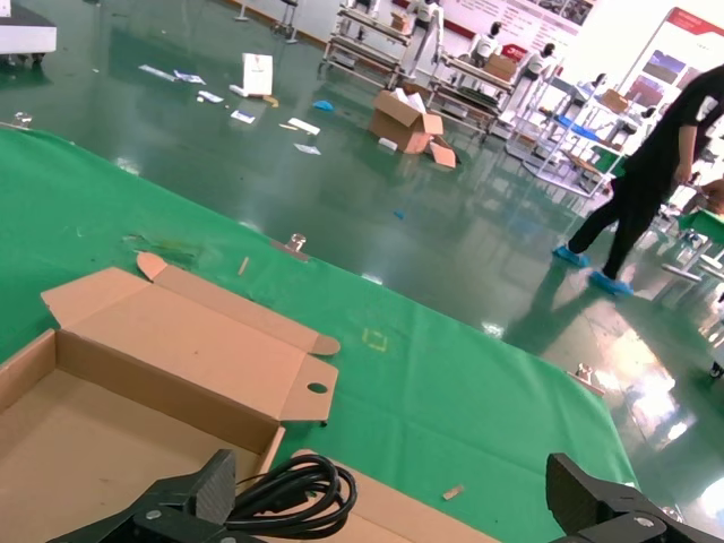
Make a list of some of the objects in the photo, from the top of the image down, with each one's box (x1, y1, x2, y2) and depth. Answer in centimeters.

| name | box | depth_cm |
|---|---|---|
| metal cart | [318, 7, 411, 89] | 667.6 |
| brown cardboard box | [390, 12, 410, 33] | 621.9 |
| white humanoid robot | [503, 43, 557, 118] | 659.7 |
| metal cart | [426, 53, 512, 143] | 679.9 |
| white box | [243, 53, 273, 96] | 382.0 |
| brown cardboard box | [484, 54, 517, 81] | 643.9 |
| brown cardboard box | [600, 89, 629, 114] | 598.8 |
| brown cardboard box | [370, 90, 443, 154] | 424.3 |
| metal clip | [272, 233, 309, 261] | 83.9 |
| brown cardboard box | [0, 255, 339, 543] | 44.5 |
| metal clip | [575, 363, 593, 385] | 85.5 |
| brown cardboard box | [324, 467, 495, 543] | 45.5 |

